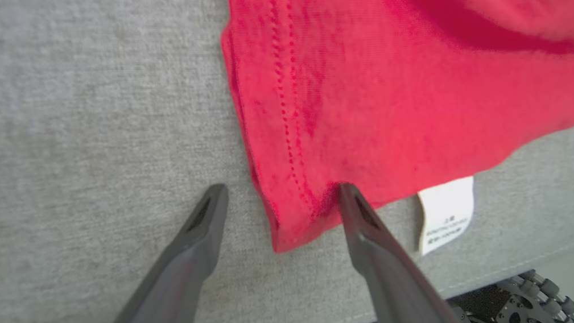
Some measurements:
point (429,230) depth (from camera) - 12.2 centimetres
point (487,174) depth (from camera) - 12.7 centimetres
point (319,35) depth (from camera) - 9.0 centimetres
camera range to point (422,98) - 10.9 centimetres
real distance point (429,230) to point (422,98) - 5.7 centimetres
